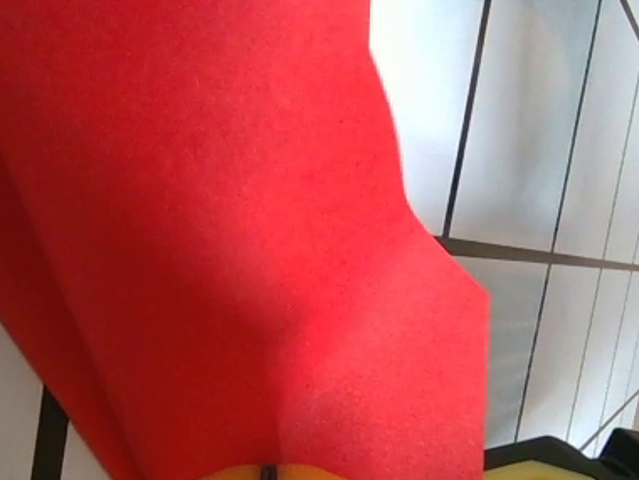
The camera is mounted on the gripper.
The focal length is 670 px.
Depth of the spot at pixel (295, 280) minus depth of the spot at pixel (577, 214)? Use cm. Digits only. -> -17.4
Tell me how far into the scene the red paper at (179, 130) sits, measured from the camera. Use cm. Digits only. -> 6.8
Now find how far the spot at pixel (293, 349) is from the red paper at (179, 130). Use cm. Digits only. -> 3.2
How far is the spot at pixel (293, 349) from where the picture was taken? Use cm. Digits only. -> 8.5
